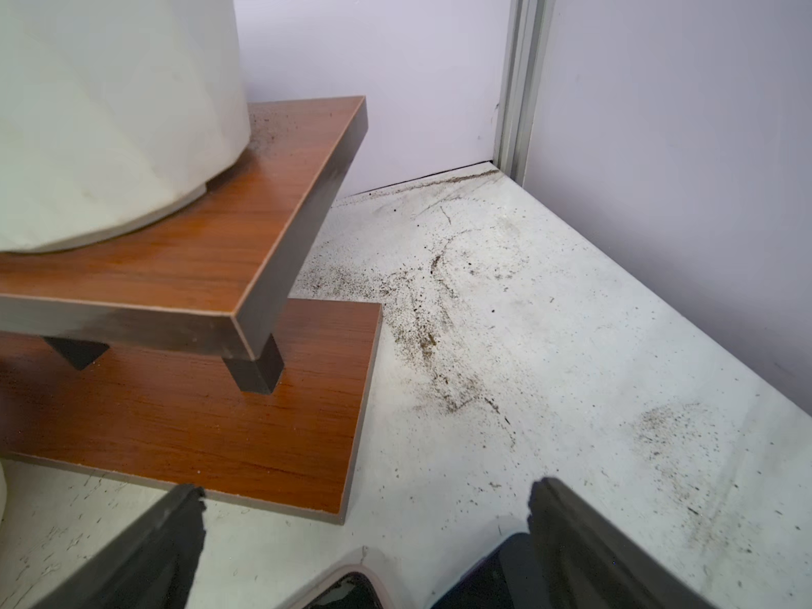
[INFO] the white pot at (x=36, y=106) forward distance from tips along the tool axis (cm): 2.3
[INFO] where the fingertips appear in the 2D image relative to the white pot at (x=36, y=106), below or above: below
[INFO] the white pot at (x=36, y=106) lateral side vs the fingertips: left
